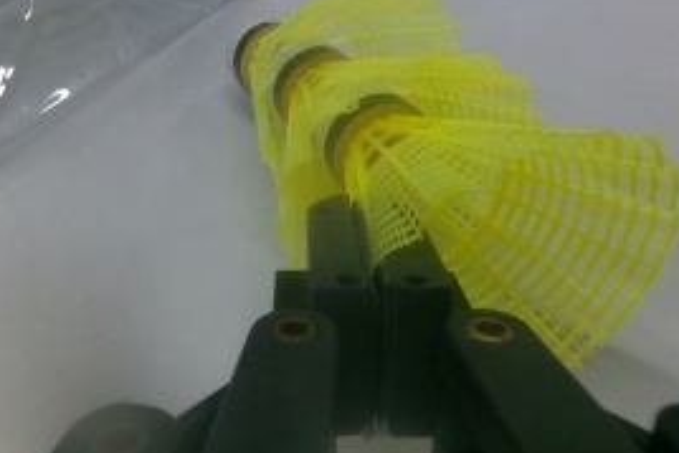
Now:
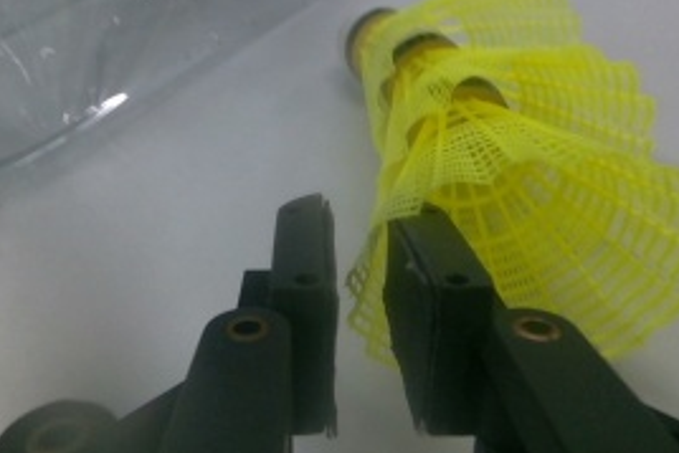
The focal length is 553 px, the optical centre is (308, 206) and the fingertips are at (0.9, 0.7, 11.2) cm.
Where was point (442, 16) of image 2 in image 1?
[326, 27]
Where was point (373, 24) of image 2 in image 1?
[259, 38]
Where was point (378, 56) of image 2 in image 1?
[268, 73]
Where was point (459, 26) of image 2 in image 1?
[346, 37]
